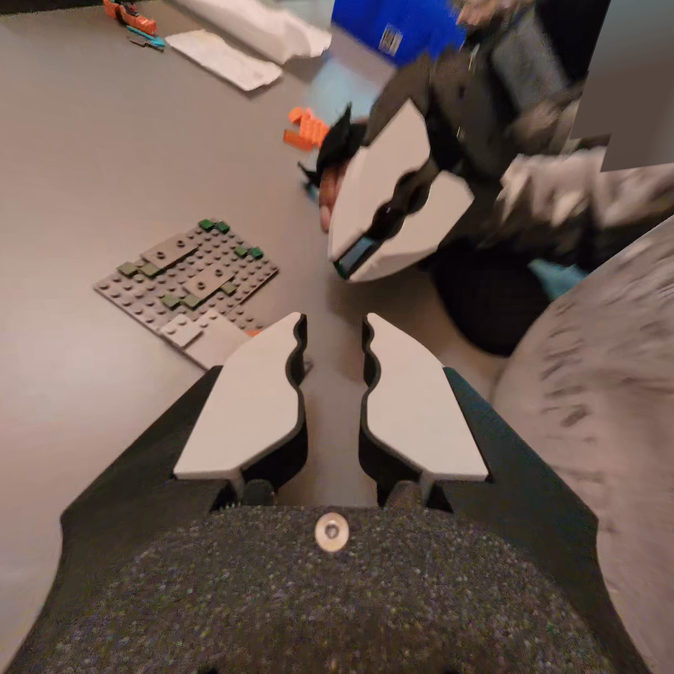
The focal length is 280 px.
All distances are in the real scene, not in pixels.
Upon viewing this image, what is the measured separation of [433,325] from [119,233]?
0.256 metres

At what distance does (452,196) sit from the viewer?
0.163m

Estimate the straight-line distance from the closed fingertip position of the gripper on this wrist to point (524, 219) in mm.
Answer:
273

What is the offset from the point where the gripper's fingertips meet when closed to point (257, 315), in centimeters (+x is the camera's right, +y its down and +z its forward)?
(-5.5, -0.6, 5.7)

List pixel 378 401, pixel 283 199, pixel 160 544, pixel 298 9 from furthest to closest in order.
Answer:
pixel 298 9
pixel 283 199
pixel 378 401
pixel 160 544

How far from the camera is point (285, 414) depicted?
2.98 inches

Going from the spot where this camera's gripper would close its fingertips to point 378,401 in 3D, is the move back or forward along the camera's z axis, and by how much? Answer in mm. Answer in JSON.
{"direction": "back", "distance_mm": 63}

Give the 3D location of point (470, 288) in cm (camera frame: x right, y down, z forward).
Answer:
(13.5, -5.0, 28.7)

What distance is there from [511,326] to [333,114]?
36.0 centimetres

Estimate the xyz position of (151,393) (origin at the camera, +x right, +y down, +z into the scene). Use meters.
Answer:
(-0.100, 0.031, 0.152)

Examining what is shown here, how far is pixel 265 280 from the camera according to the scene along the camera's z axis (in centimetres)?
21.5

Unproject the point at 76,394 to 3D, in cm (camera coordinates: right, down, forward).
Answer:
(-12.8, 2.8, 13.9)

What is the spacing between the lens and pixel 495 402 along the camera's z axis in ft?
0.814

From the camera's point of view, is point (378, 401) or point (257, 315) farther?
point (257, 315)

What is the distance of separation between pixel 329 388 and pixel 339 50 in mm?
664

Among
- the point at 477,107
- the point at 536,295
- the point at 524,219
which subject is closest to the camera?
the point at 477,107

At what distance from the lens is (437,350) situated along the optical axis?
0.835ft

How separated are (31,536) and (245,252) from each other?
185mm

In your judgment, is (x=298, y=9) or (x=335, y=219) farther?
(x=298, y=9)

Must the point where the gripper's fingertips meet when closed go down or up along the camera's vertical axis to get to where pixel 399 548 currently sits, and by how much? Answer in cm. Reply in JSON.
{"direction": "down", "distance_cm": 4.5}

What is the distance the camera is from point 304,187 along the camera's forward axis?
287mm

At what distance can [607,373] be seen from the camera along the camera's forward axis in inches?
7.51

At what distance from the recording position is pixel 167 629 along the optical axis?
3.9 cm

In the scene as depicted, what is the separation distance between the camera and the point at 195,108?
0.278 meters

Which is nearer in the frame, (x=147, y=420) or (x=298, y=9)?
(x=147, y=420)

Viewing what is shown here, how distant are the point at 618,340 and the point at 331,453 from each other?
213 millimetres

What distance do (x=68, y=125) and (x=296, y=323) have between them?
0.845 feet
